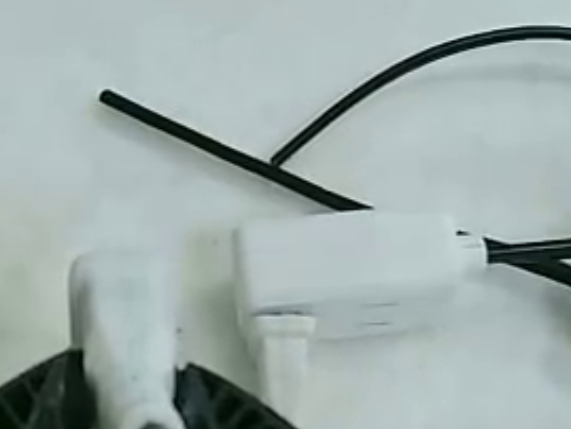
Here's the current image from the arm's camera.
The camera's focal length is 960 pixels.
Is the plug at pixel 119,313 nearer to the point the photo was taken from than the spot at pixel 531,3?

yes

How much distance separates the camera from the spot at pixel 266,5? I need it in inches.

about 11.8 in

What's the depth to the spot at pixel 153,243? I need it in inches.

about 9.8 in

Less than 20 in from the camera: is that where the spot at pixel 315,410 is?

yes

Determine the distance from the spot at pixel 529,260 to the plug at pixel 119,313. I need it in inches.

about 5.3 in

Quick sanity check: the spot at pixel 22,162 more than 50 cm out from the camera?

no

